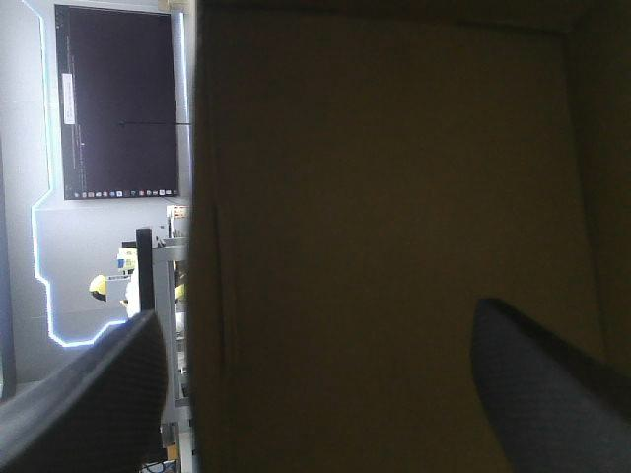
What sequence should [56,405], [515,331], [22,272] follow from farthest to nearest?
[22,272]
[515,331]
[56,405]

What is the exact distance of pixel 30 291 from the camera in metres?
3.99

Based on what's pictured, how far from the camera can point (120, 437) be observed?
0.10 meters

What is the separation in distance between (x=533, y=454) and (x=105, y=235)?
449.9 centimetres

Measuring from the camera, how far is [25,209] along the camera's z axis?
406.9cm

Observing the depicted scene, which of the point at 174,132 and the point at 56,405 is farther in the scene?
the point at 174,132

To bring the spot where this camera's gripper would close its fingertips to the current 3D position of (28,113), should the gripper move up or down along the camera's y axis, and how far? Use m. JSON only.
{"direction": "up", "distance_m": 0.872}

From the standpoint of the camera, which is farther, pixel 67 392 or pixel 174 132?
pixel 174 132

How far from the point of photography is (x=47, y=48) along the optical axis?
4272mm

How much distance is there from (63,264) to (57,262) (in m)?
0.05

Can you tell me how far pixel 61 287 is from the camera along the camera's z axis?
4.05m

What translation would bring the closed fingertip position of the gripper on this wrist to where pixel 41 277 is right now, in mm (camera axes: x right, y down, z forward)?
(-2195, 499, 3885)

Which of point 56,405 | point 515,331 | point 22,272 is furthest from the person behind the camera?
point 22,272

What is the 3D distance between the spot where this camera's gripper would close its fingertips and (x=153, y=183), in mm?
4524

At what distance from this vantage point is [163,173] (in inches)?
175.20

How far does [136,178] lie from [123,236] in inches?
20.77

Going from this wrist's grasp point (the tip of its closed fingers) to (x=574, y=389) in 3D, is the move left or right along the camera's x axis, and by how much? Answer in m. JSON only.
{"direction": "right", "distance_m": 0.040}

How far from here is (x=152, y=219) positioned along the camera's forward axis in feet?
14.32

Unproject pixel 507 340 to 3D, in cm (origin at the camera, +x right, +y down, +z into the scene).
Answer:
(4.0, 2.6, 9.9)

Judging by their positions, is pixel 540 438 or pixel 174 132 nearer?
pixel 540 438

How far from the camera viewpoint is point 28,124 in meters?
4.18

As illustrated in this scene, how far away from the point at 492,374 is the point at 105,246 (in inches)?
176.15

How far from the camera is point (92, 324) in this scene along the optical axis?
4102 millimetres

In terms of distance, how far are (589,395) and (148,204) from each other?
4561 millimetres

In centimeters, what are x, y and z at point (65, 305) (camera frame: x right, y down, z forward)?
(-202.4, 77.3, 404.9)

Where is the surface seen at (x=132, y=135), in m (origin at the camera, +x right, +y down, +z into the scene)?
(-1.601, -0.689, 4.384)

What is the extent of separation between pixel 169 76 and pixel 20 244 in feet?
6.39
